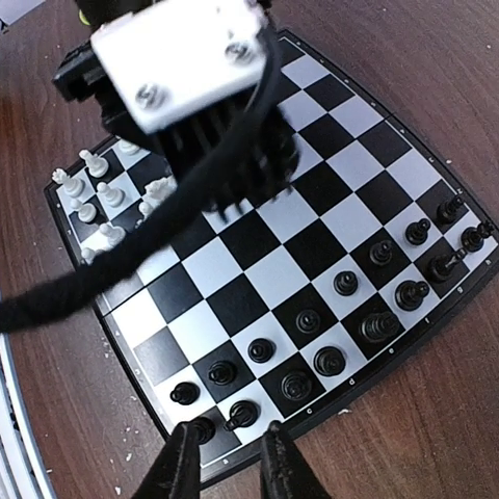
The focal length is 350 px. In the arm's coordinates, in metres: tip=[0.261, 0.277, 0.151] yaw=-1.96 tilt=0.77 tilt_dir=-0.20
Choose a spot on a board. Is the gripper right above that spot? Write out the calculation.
Board: at (233, 283)
Going straight down, the gripper lands at: (265, 399)
Error right in the image ≈ -0.018 m
Error up in the image ≈ 0.076 m
Image right, in the arm's axes = (cos(yaw), sin(yaw)) = (cos(-1.96), sin(-1.96)) = (-0.379, -0.925)
Image up, in the arm's axes = (-sin(yaw), cos(yaw)) = (0.925, -0.379)
Move = error right * image right + error up * image up = -0.018 * (-0.379, -0.925) + 0.076 * (0.925, -0.379) = (0.077, -0.012) m
New position = tip + move = (0.261, 0.277) + (0.077, -0.012) = (0.338, 0.265) m
Length of the move = sqrt(0.077^2 + (-0.012)^2) = 0.078 m
Lined up (within 0.02 m)? 0.078 >= 0.02, so no
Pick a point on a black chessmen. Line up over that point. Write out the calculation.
Black chessmen: at (411, 293)
Going straight down, the gripper lands at: (265, 399)
Error right in the image ≈ 0.095 m
Error up in the image ≈ 0.056 m
Image right, in the arm's axes = (cos(yaw), sin(yaw)) = (cos(-1.96), sin(-1.96)) = (-0.379, -0.925)
Image up, in the arm's axes = (-sin(yaw), cos(yaw)) = (0.925, -0.379)
Move = error right * image right + error up * image up = 0.095 * (-0.379, -0.925) + 0.056 * (0.925, -0.379) = (0.016, -0.109) m
New position = tip + move = (0.261, 0.277) + (0.016, -0.109) = (0.277, 0.168) m
Length of the move = sqrt(0.016^2 + (-0.109)^2) = 0.110 m
Lined up to begin with (within 0.02 m)? 0.110 >= 0.02, so no
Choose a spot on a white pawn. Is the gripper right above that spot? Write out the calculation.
White pawn: at (112, 194)
Going straight down, the gripper lands at: (265, 399)
Error right in the image ≈ -0.111 m
Error up in the image ≈ 0.150 m
Image right, in the arm's axes = (cos(yaw), sin(yaw)) = (cos(-1.96), sin(-1.96)) = (-0.379, -0.925)
Image up, in the arm's axes = (-sin(yaw), cos(yaw)) = (0.925, -0.379)
Move = error right * image right + error up * image up = -0.111 * (-0.379, -0.925) + 0.150 * (0.925, -0.379) = (0.181, 0.046) m
New position = tip + move = (0.261, 0.277) + (0.181, 0.046) = (0.442, 0.323) m
Length of the move = sqrt(0.181^2 + 0.046^2) = 0.187 m
Lined up (within 0.02 m)? 0.187 >= 0.02, so no
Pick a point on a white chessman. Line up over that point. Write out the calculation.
White chessman: at (97, 163)
Going straight down, the gripper lands at: (265, 399)
Error right in the image ≈ -0.128 m
Error up in the image ≈ 0.180 m
Image right, in the arm's axes = (cos(yaw), sin(yaw)) = (cos(-1.96), sin(-1.96)) = (-0.379, -0.925)
Image up, in the arm's axes = (-sin(yaw), cos(yaw)) = (0.925, -0.379)
Move = error right * image right + error up * image up = -0.128 * (-0.379, -0.925) + 0.180 * (0.925, -0.379) = (0.215, 0.050) m
New position = tip + move = (0.261, 0.277) + (0.215, 0.050) = (0.476, 0.327) m
Length of the move = sqrt(0.215^2 + 0.050^2) = 0.221 m
Lined up to begin with (within 0.02 m)? 0.221 >= 0.02, so no
